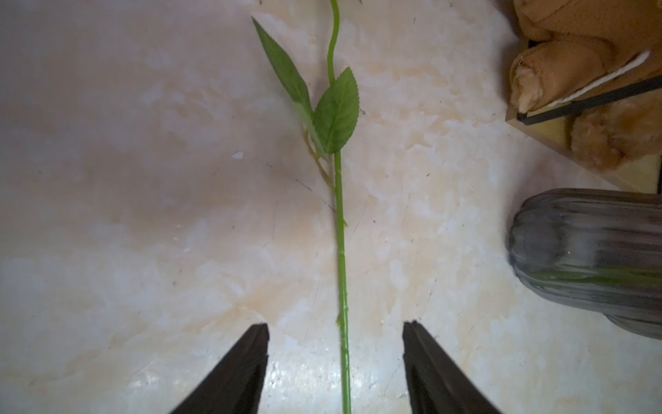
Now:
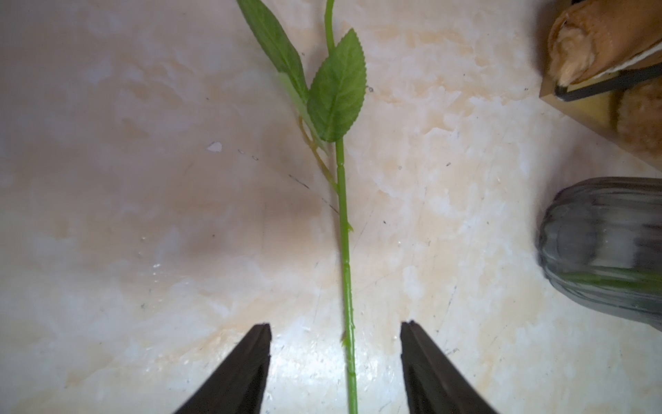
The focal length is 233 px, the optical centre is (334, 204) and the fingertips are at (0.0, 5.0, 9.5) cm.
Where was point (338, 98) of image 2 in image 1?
[336, 119]
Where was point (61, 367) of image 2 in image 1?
[107, 330]
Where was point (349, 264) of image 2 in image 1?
[344, 255]
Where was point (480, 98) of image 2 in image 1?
[454, 121]
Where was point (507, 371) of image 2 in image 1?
[484, 359]
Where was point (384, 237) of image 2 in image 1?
[374, 234]
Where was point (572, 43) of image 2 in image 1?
[526, 79]
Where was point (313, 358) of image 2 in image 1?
[313, 336]
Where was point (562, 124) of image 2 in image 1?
[526, 144]
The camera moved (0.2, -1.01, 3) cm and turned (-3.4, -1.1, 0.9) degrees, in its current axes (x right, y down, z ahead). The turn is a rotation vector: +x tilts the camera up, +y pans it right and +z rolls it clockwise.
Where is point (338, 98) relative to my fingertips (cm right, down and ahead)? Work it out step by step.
In image 1: (336, 119)
Lens distortion: small
With the camera's turn undone = (336, 119) rotated by (3.4, 1.1, -0.9) degrees = (339, 103)
Parallax in y = 103 - 98 = 5 px, too small to triangulate
Estimated depth ≈ 12.9 cm
Right of the camera ≈ 0.2 cm
Down from the camera ≈ -5.5 cm
Offset = (right, down, depth) - fingertips = (0.2, -5.5, 12.9) - (0.0, 5.0, 9.5) = (0.2, -10.5, 3.4) cm
Between the fingers? no
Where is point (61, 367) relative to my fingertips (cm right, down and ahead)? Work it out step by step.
In image 1: (107, 330)
Lens distortion: small
With the camera's turn undone = (107, 330) rotated by (3.4, 1.1, -0.9) degrees = (124, 314)
Parallax in x = 124 - 61 = 63 px
Pixels from centre = 124 - 334 = -210 px
Depth = (focal length · move right - pixels from centre · move ahead) / parallax = (233 · 0.2 - (-210) · 3) / 63 = (46.6 - (-630)) / 63 = 676.6 / 63 = 10.7 cm
Right of the camera ≈ -12.6 cm
Down from the camera ≈ 7.0 cm
Offset = (right, down, depth) - fingertips = (-12.6, 7.0, 10.7) - (0.0, 5.0, 9.5) = (-12.6, 2.0, 1.2) cm
Between the fingers? no
